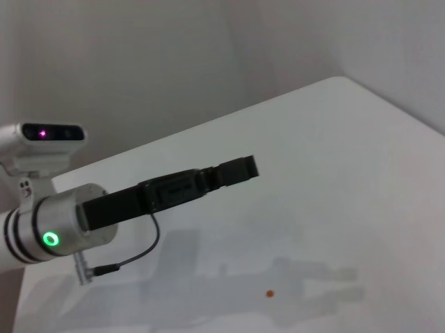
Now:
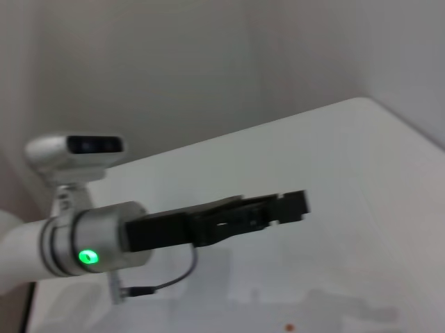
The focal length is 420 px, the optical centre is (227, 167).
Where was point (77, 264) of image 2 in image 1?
[42, 249]
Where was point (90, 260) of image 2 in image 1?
[52, 242]
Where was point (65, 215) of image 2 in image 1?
[27, 202]
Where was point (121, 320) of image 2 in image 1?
[96, 306]
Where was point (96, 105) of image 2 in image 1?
[67, 108]
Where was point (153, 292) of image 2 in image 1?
[117, 269]
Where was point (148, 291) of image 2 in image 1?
[112, 268]
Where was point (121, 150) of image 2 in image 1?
[82, 138]
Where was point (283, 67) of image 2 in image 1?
[248, 59]
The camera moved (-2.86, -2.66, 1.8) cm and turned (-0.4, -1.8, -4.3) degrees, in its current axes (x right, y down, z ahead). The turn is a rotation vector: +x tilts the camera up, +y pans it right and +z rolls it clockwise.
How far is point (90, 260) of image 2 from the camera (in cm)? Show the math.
Same point in image 1: (52, 242)
Lens distortion: small
With the camera's turn undone = (52, 242) rotated by (0.4, 1.8, 4.3) degrees = (63, 225)
Shift in y = 225 - 260 = -35 px
Pixels from centre = 225 - 167 = 58 px
Depth = (focal length × move down - pixels from centre × move ahead) / shift = (420 × (-2.66) - 58 × 1.8) / (-35) = (-1117.2 - 104.4) / (-35) = -1221.6 / (-35) = 34.9 cm
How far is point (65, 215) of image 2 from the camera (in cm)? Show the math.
Same point in image 1: (27, 202)
Lens distortion: small
With the camera's turn undone = (27, 202) rotated by (0.4, 1.8, 4.3) degrees = (41, 184)
Shift in y = 184 - 215 = -31 px
Pixels from centre = 184 - 167 = 17 px
Depth = (focal length × move down - pixels from centre × move ahead) / shift = (420 × (-2.66) - 17 × 1.8) / (-31) = (-1117.2 - 30.6) / (-31) = -1147.8 / (-31) = 37.0 cm
